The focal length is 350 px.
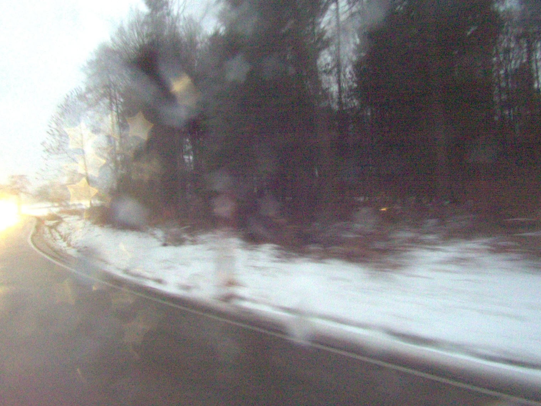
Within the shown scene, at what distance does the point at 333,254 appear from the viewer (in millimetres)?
9269

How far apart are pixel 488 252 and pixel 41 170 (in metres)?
35.1

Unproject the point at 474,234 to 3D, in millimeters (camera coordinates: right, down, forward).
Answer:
(6649, 1009, 12086)

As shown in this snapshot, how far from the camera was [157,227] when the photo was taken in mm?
18388

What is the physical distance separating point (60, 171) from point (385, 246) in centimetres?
3255

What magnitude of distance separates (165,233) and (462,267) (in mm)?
12885

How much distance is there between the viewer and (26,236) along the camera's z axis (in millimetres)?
19614

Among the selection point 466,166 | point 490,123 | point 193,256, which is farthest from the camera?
point 466,166

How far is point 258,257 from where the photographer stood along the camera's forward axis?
10267 mm

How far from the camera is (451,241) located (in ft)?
37.2

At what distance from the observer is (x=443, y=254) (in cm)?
1012

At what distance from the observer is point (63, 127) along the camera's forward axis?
108ft

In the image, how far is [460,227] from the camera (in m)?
12.5

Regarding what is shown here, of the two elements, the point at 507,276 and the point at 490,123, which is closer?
the point at 507,276

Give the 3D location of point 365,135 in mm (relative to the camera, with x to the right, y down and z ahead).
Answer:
(6222, -4342, 23856)

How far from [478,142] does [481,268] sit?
657 inches

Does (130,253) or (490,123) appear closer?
(130,253)

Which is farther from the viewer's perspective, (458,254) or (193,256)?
(193,256)

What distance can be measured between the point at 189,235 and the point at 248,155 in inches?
173

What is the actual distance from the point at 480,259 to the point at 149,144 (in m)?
18.0

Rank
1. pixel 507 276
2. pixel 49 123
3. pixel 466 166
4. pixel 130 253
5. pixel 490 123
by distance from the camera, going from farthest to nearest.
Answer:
pixel 49 123 > pixel 466 166 > pixel 490 123 > pixel 130 253 > pixel 507 276

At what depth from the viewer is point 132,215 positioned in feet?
61.4

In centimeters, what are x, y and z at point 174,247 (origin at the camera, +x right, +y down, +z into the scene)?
(-373, 168, 1350)
